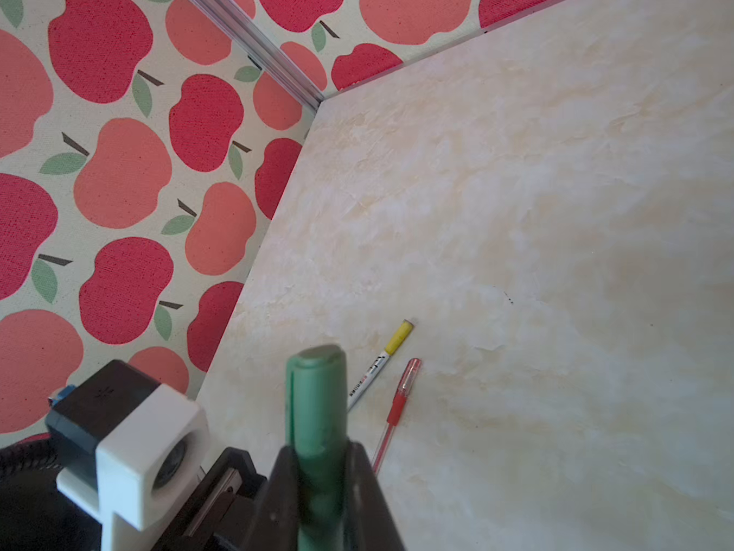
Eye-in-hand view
Calculate the distance from point (502, 185) to point (180, 368). Measure in mm.

649

Calculate the distance from point (534, 25) to point (370, 6). Measure in mm.

265

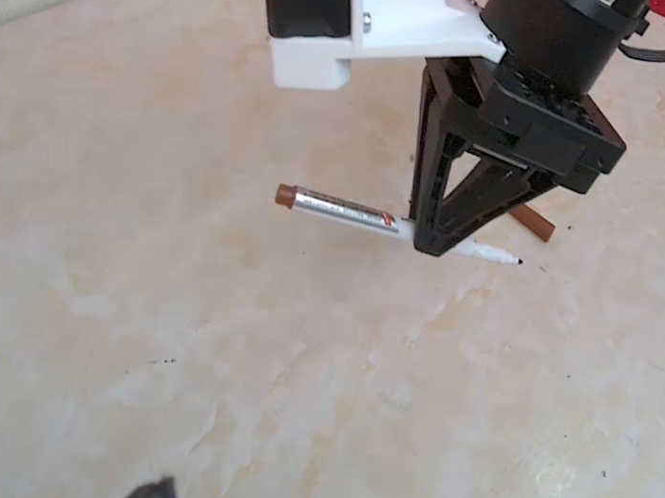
Calculate the distance from point (307, 470) to point (584, 412). Measure in mm.

157

Calculate the distance from point (231, 192) to point (109, 97). Measure in mm.

143

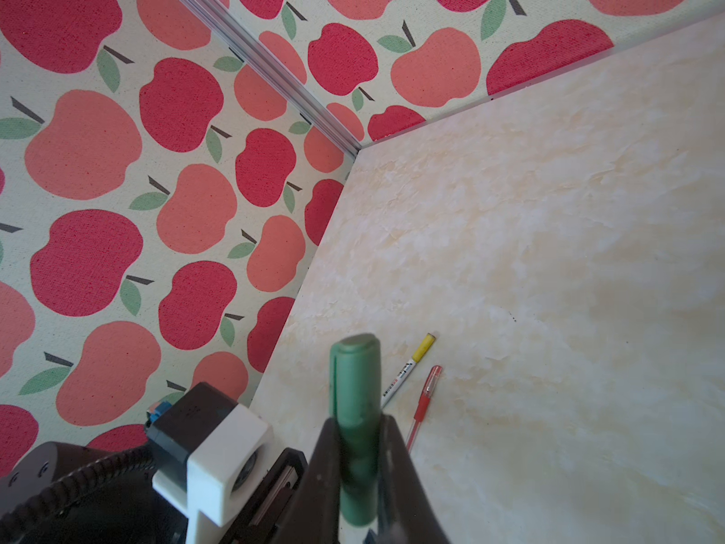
Calculate the distance from point (270, 332) to point (600, 71). Measure in mm.

774

Calculate the distance from point (33, 69) to point (41, 488). Measure in mm.

644

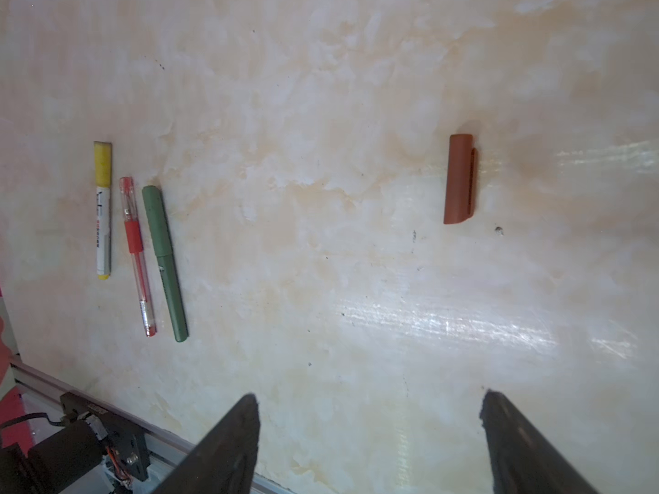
Calculate the distance from point (531, 401) to point (593, 329). Measure in mm.

51

Calculate the distance from point (129, 81) to point (78, 54). Measure in mm.

80

